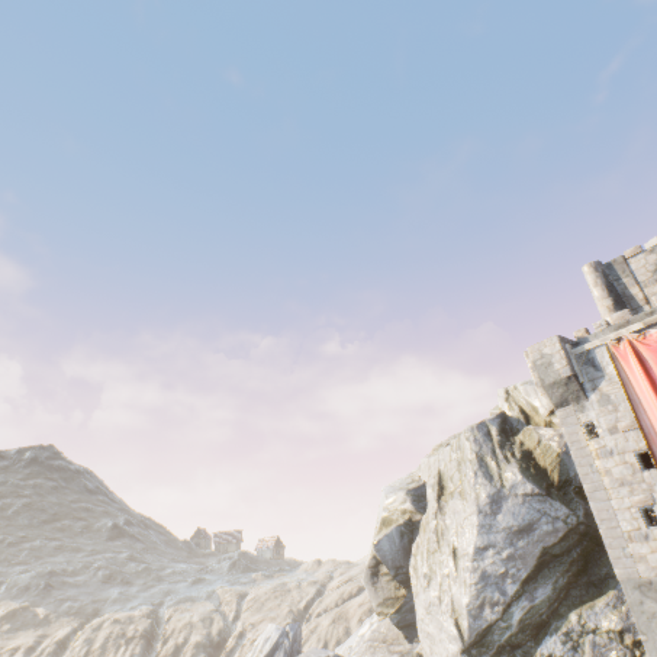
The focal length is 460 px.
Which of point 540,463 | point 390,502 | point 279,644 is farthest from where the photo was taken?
point 279,644

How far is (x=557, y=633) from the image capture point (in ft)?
66.2

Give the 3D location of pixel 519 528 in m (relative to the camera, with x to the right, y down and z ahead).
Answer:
(8.56, 9.05, 22.15)

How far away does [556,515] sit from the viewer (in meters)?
21.6

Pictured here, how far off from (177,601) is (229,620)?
10091mm

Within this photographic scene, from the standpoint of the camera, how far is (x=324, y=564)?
255 feet

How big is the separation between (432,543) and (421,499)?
4.42 m

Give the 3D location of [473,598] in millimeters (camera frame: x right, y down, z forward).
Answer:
(6400, 12117, 21928)

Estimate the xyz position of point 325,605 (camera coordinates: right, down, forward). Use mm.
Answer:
(-637, 31696, 54568)

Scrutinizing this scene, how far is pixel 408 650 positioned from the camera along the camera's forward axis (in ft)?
92.6

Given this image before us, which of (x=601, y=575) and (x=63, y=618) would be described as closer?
(x=601, y=575)

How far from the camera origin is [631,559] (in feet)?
59.4

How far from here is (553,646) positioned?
20.1 m

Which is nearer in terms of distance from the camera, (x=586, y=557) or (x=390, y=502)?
(x=586, y=557)

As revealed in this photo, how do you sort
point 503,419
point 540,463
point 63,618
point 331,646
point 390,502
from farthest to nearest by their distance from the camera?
1. point 63,618
2. point 331,646
3. point 390,502
4. point 503,419
5. point 540,463

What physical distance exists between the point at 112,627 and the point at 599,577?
53.5m

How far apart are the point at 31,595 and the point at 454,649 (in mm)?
64412

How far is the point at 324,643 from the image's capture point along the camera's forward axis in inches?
1777

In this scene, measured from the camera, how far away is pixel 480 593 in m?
21.9

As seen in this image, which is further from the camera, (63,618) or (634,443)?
(63,618)

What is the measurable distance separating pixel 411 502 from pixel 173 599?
162 ft

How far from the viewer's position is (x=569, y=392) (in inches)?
817

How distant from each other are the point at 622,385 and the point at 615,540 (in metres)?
5.83
